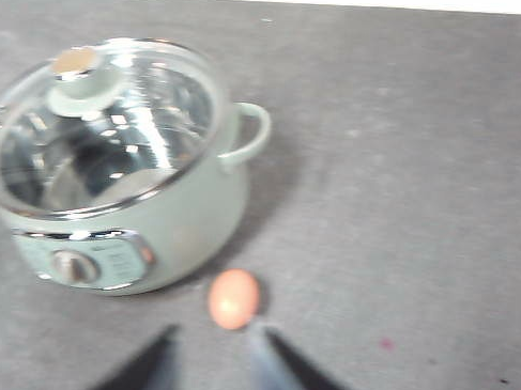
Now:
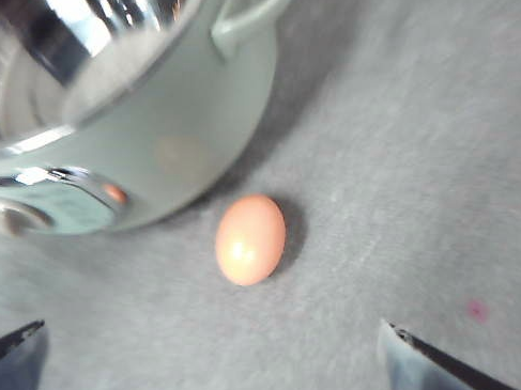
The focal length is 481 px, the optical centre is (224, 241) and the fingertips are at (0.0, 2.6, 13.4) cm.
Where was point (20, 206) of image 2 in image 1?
[83, 257]
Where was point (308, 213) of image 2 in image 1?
[271, 285]
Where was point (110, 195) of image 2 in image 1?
[144, 255]
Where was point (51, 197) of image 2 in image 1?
[107, 250]
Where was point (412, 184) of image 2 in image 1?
[339, 267]
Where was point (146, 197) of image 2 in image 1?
[166, 261]
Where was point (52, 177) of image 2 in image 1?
[110, 236]
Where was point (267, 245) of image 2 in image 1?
[246, 303]
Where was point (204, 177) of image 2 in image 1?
[202, 255]
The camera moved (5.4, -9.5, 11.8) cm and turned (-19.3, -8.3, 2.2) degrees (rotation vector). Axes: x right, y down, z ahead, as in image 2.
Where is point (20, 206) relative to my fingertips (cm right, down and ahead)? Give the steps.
Match in image 1: (83, 257)
Lens distortion: small
With the camera's turn undone = (83, 257) rotated by (19.3, 8.3, -2.2) degrees = (150, 97)
Parallax in x = 150 - 20 = 130 px
Pixels from centre = 150 - 224 = -74 px
Depth = (focal length * move right - pixels from centre * move ahead) / parallax = (481 * 5.4 - (-74) * 11.8) / 130 = (2597.4 - (-873.2)) / 130 = 3470.6 / 130 = 26.7 cm
Right of the camera = (x - centre x) * depth / focal length = (20 - 224) * 26.7 / 481 = -11.3 cm
Down from the camera = (y - centre y) * depth / focal length = (206 - 241) * 26.7 / 481 = -1.9 cm
Offset = (right, down, depth) - fingertips = (-11.3, -1.9, 26.7) - (0.0, 2.6, 13.4) = (-11.3, -4.5, 13.3) cm
Between the fingers? no
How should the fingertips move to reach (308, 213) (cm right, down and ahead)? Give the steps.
Match in image 1: (271, 285)
Lens distortion: small
With the camera's turn undone = (271, 285) rotated by (19.3, 8.3, -2.2) degrees = (344, 116)
Parallax in y = 116 - 213 = -97 px
Pixels from centre = 116 - 241 = -125 px
Depth = (focal length * move down - pixels from centre * move ahead) / parallax = (481 * (-9.5) - (-125) * 11.8) / (-97) = (-4569.5 - (-1475)) / (-97) = -3094.5 / (-97) = 31.9 cm
Right of the camera = (x - centre x) * depth / focal length = (308 - 224) * 31.9 / 481 = 5.6 cm
Down from the camera = (y - centre y) * depth / focal length = (213 - 241) * 31.9 / 481 = -1.9 cm
Offset = (right, down, depth) - fingertips = (5.6, -1.9, 31.9) - (0.0, 2.6, 13.4) = (5.6, -4.5, 18.5) cm
Between the fingers? no
